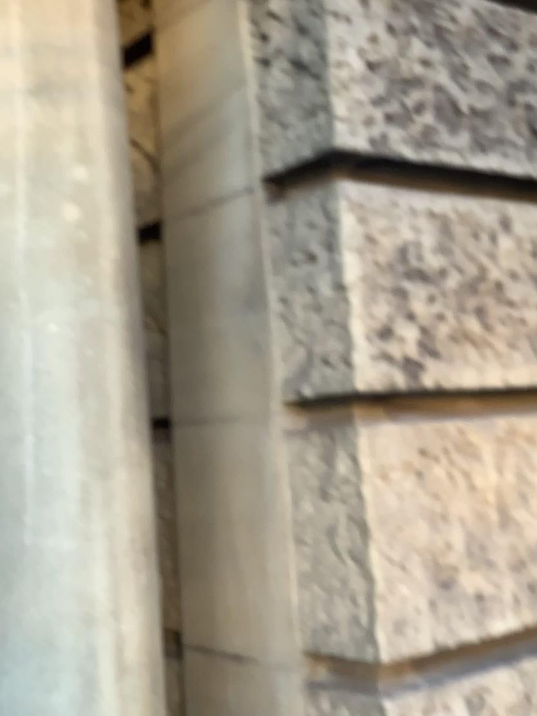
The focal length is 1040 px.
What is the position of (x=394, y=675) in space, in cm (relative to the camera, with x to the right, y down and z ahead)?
(25, 62, 214)

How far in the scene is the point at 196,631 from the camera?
247 cm

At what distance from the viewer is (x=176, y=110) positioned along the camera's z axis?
2576mm

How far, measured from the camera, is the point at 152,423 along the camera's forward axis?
8.77 feet

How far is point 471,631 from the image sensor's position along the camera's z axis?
2239 millimetres

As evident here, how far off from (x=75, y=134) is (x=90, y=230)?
0.20 meters

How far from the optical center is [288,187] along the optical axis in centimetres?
225

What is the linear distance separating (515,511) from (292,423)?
53 centimetres

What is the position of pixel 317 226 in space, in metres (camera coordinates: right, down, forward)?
(0.10, -0.28, 2.21)

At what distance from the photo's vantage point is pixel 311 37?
7.27 ft

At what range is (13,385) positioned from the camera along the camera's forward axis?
77.1 inches

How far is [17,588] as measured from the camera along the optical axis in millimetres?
1942

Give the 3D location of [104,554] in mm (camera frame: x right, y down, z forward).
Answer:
(-301, 359, 1974)

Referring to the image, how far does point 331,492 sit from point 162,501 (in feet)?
1.73

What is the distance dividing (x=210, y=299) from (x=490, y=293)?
0.65 metres

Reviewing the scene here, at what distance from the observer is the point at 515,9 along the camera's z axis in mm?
2577
